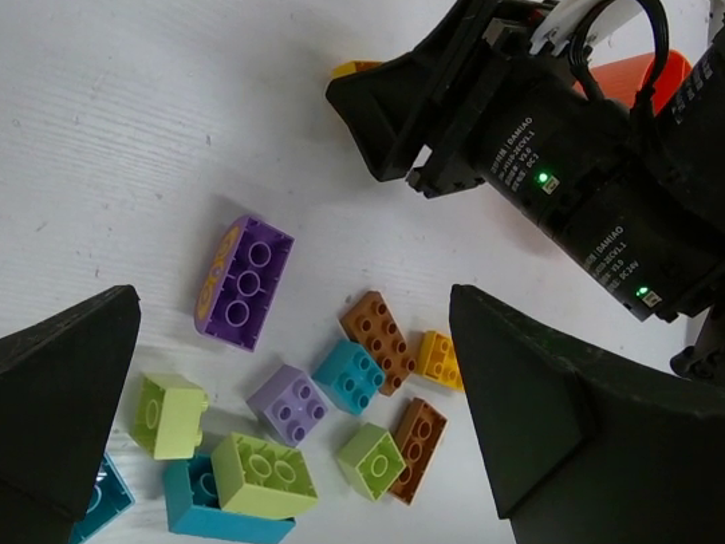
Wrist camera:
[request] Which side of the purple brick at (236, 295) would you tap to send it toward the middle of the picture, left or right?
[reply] Left.
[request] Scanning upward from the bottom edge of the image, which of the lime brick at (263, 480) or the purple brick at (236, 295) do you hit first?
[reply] The lime brick.
